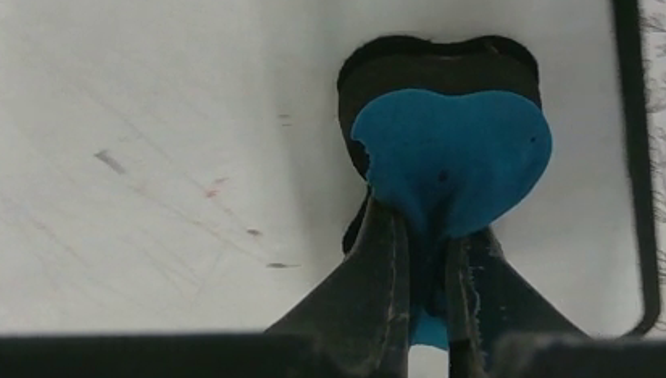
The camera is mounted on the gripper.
Roughly how far is the surface at 424,304 from the surface at 455,70 in the actual scene? Answer: About 4.0 cm apart.
What's the camera depth reading for the surface at 249,55? Answer: Maybe 12.9 cm.
depth of the surface at 528,163 Answer: Looks like 11.4 cm.
Guess how far the surface at 74,13 is from the lens. Answer: I'd estimate 12.2 cm.
How far apart are the surface at 528,163 and the surface at 410,79 in real space, point to point? Answer: 2.4 cm
